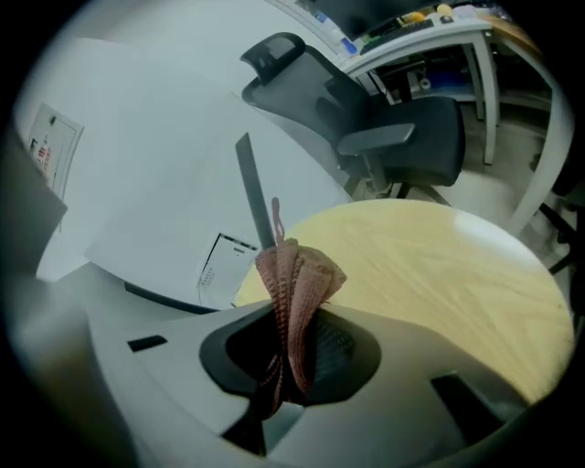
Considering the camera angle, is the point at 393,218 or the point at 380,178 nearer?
the point at 393,218

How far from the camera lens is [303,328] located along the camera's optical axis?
0.08 meters

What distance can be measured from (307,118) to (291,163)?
202mm

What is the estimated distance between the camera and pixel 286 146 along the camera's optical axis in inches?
21.10

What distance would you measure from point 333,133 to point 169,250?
837mm

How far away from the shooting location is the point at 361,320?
6.9cm

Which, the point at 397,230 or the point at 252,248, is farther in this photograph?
the point at 252,248

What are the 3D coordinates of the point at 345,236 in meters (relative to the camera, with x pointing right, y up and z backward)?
(0.069, -0.006, -0.175)

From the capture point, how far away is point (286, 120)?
50.0cm

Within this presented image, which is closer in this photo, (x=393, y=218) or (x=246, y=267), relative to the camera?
(x=393, y=218)

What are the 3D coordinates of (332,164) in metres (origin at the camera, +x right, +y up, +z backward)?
(0.256, 0.441, -0.829)

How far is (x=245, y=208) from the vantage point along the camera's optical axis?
1.780 feet

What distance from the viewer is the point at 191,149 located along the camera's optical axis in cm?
38.2

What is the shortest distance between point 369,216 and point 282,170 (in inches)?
19.42

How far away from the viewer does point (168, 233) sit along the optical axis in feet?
1.40

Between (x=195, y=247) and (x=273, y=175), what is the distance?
0.44m

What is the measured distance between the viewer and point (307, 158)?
1.954 feet
